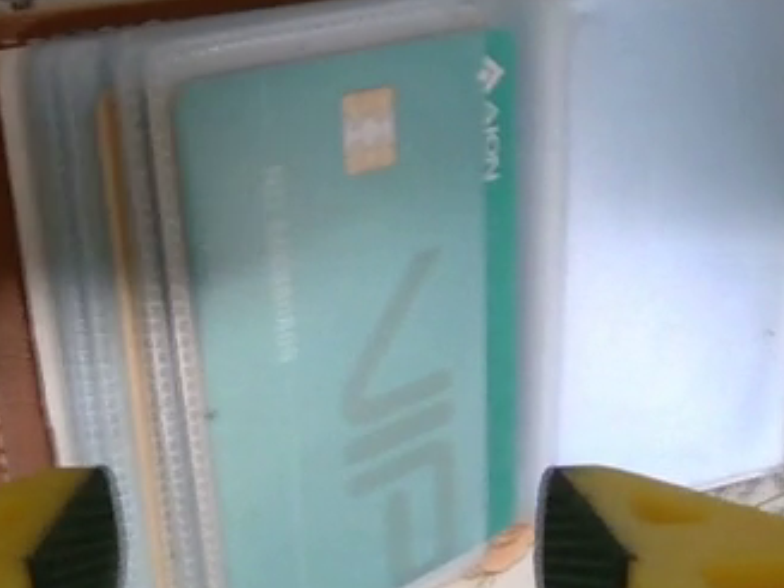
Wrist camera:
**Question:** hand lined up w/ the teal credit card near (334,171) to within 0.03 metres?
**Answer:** Yes.

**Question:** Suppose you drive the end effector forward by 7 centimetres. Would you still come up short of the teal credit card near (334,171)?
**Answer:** No.

